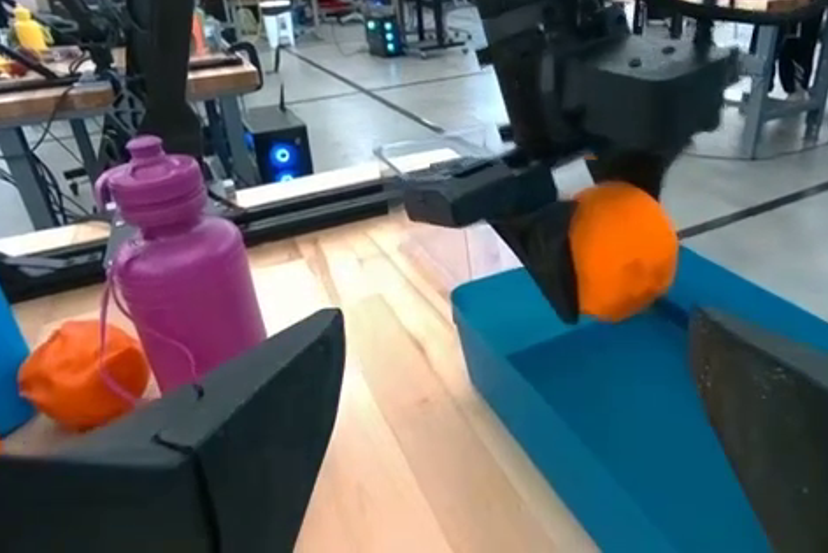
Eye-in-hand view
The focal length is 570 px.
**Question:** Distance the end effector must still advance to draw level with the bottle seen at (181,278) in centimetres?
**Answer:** 18.9

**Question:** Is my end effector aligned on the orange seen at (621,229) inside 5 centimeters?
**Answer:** no

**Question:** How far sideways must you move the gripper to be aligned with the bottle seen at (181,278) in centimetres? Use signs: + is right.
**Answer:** -17.0

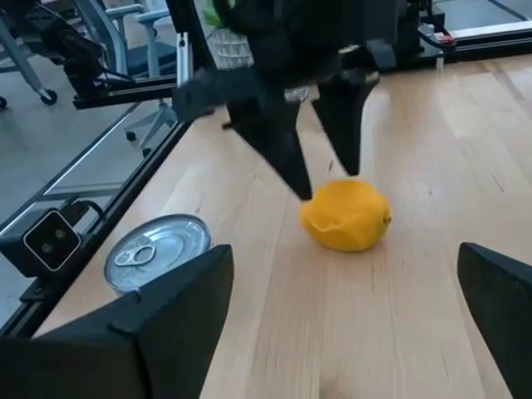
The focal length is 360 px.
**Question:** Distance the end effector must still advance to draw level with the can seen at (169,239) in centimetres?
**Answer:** 17.4

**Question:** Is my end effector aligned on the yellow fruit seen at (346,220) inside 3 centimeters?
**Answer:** no

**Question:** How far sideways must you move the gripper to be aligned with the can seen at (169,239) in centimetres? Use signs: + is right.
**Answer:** -13.5

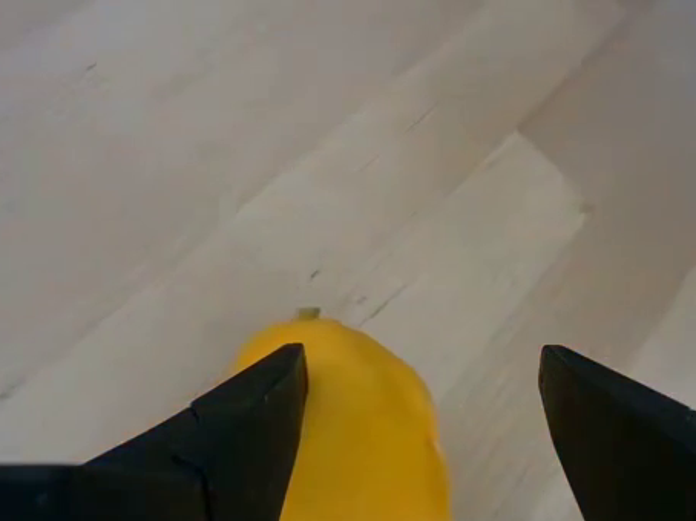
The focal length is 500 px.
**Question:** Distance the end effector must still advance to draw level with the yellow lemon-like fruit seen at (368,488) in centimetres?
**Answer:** 0.8

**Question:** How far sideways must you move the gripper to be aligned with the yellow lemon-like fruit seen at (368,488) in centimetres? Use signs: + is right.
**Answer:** -1.1

